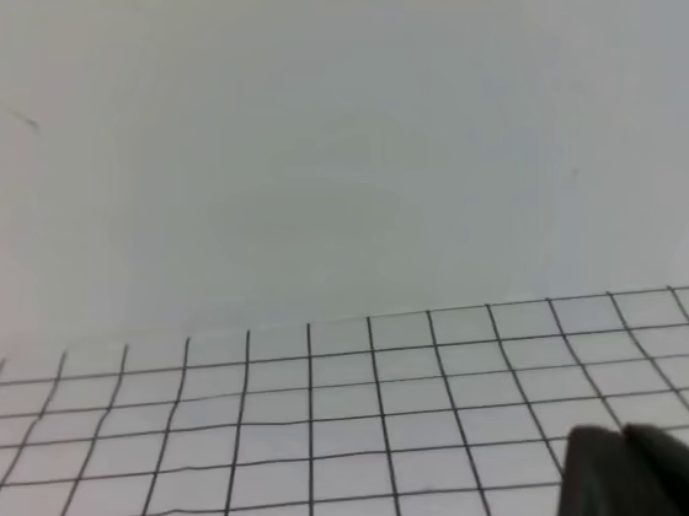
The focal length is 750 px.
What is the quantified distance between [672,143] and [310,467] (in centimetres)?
35.7

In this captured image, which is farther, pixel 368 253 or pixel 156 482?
pixel 368 253

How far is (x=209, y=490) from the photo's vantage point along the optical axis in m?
0.46

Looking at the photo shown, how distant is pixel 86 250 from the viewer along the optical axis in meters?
0.56

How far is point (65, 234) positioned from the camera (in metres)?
0.56

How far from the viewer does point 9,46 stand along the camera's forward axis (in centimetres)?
49.3

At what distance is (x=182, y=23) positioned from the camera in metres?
0.50

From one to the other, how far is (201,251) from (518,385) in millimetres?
257

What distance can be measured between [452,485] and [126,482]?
20.7cm

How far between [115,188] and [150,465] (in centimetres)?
20.1

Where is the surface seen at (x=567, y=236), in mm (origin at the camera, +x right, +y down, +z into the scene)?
(176, -17, 603)

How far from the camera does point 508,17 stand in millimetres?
516

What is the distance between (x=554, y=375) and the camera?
21.57 inches

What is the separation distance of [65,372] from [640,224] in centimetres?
46.9

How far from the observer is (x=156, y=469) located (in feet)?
1.58

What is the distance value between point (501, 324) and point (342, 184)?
0.575 feet

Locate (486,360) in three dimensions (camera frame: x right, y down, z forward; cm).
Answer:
(10.8, 7.8, 57.2)

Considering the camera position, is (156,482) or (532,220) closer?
(156,482)

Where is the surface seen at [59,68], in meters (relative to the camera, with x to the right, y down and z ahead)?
(-0.191, -0.127, 0.503)

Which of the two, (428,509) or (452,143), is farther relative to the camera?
(452,143)

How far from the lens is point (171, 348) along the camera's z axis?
612mm
